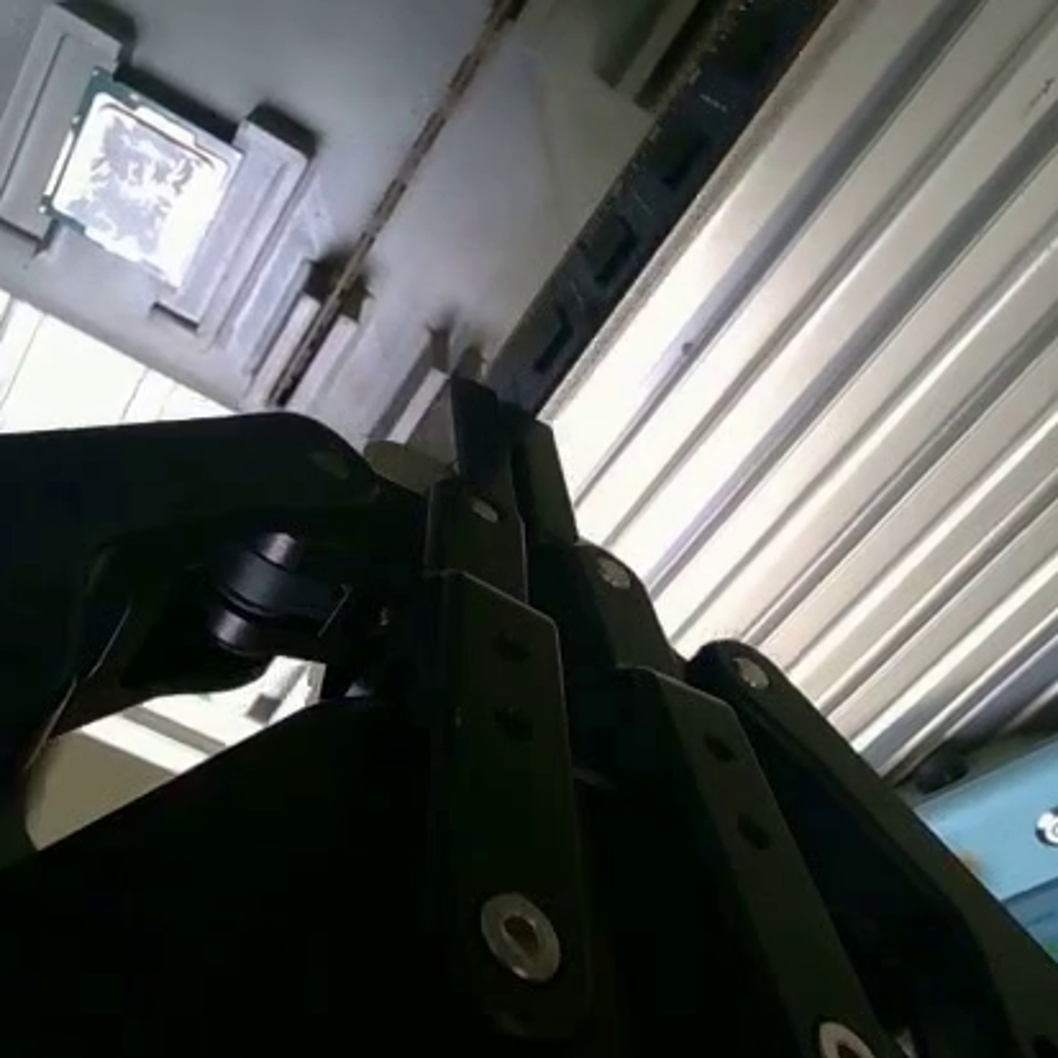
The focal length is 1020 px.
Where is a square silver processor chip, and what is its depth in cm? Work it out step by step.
Position in the image: (139, 180)
Opposite edges: (68, 143), (211, 217)
Span in pixels = √((211 − 68)² + (217 − 143)²) = 161 px
Physical span ≈ 3.6 cm
Depth = focal length × physical span ÷ span in pixels = 1020 × 3.6 ÷ 161 = 22.8 cm
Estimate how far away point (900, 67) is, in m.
0.243
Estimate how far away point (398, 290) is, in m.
0.260
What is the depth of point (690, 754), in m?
0.086
